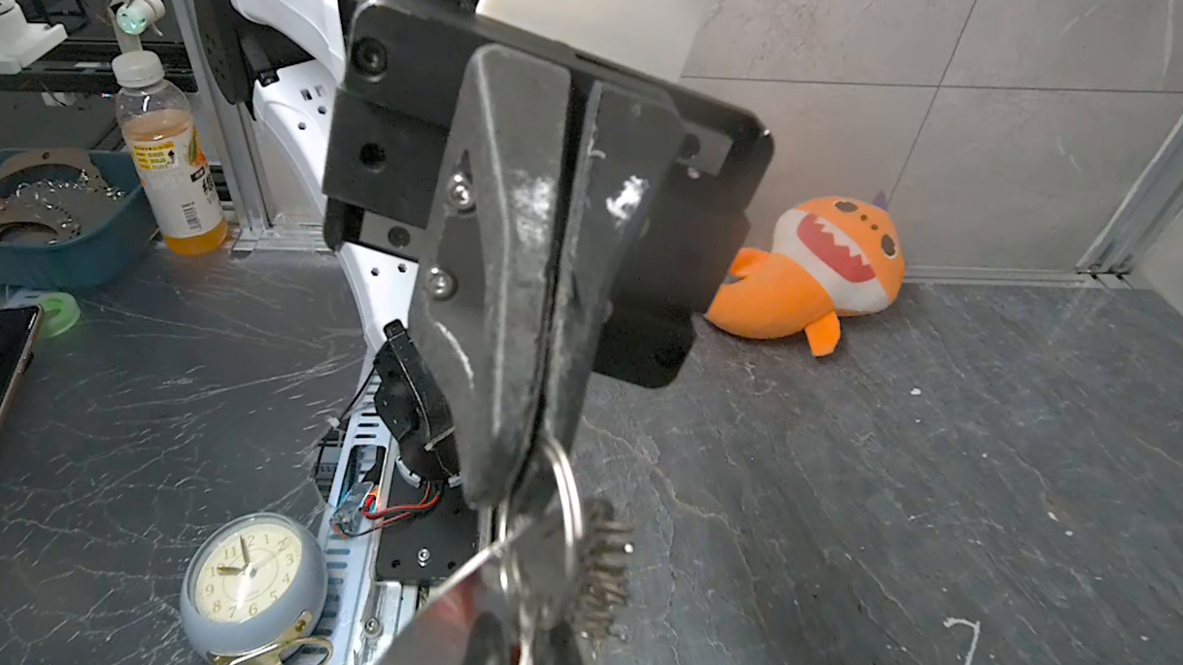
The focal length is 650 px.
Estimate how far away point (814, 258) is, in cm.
62.7
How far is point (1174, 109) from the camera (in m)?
0.686
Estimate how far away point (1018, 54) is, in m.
0.656
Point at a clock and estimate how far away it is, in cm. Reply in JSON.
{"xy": [254, 587], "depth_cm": 41.1}
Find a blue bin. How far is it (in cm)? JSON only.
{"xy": [80, 264], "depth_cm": 64.0}
